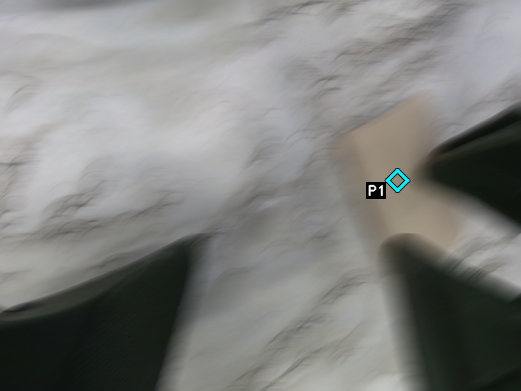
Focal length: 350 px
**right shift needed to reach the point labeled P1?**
Yes

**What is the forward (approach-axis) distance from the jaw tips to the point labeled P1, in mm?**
71 millimeters

